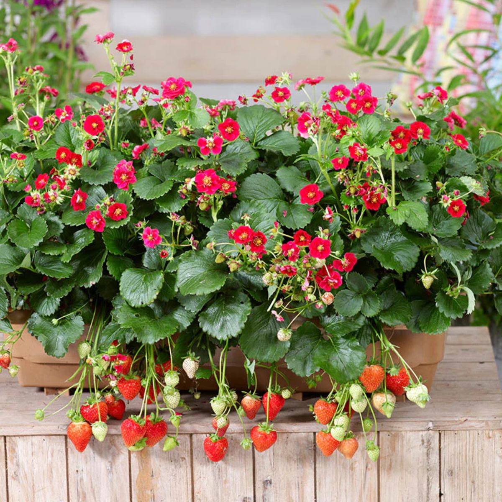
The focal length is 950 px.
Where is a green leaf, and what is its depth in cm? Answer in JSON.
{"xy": [262, 336], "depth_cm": 122.5}
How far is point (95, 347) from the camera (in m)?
1.269
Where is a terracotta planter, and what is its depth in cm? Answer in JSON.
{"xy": [235, 359], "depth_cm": 133.2}
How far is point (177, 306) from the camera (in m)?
1.259
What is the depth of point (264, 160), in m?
1.360
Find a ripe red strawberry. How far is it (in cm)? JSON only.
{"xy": [79, 434], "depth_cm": 124.0}
